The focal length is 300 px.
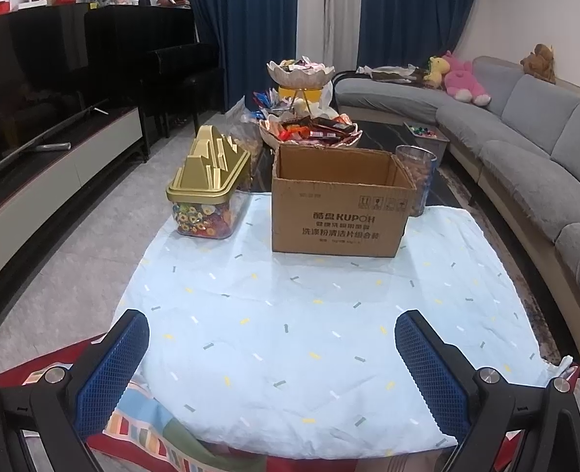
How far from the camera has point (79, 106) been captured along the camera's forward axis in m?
1.358

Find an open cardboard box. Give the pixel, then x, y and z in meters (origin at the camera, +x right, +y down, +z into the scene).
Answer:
(338, 207), at (0.079, -0.045, 0.475)

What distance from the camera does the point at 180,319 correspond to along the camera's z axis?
1.369ft

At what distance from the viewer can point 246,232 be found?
58.8cm

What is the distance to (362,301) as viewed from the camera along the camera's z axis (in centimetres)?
46.3

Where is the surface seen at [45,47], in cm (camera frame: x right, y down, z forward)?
(-126.1, -97.9, 92.4)

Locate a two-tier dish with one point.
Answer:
[309,124]

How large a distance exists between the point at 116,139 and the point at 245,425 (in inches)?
64.94

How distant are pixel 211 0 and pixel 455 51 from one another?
244.8cm

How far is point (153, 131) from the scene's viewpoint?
2000mm

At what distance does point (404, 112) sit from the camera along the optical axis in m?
1.915

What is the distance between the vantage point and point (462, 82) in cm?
196.6

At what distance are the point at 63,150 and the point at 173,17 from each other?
1.721 m

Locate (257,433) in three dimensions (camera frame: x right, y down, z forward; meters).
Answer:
(-0.034, 0.230, 0.293)

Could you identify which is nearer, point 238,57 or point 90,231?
point 90,231

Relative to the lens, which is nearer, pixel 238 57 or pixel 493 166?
pixel 493 166

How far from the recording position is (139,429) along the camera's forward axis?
0.257 metres

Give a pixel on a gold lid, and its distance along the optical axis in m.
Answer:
(207,193), 0.510 m

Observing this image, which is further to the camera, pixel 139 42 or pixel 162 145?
pixel 162 145

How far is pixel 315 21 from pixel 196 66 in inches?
45.27

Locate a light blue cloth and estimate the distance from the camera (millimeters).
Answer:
(299, 324), 425 millimeters
